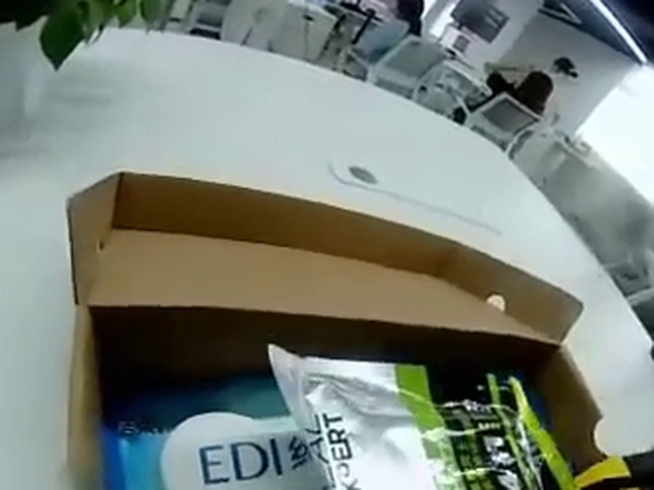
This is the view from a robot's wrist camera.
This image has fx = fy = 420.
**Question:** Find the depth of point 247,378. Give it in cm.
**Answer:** 18.7 cm

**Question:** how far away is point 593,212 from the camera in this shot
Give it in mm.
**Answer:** 4087 mm

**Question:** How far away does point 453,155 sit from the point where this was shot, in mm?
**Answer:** 846 mm

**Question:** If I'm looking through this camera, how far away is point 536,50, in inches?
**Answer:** 200.1 in

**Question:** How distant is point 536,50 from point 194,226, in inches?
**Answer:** 251.4 in

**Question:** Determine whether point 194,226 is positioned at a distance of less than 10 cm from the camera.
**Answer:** No

